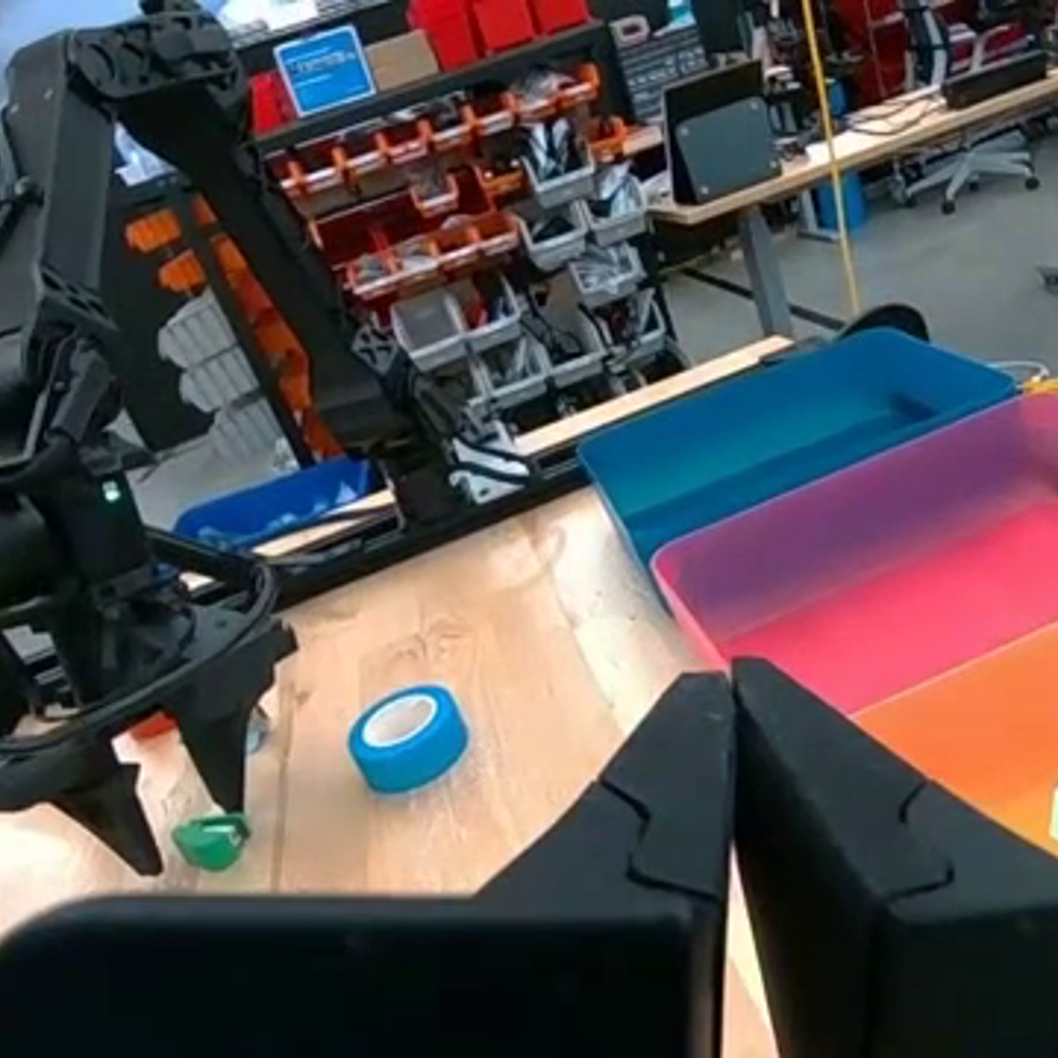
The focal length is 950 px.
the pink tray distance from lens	56 cm
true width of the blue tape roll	6 cm
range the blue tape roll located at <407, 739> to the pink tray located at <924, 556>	31 cm
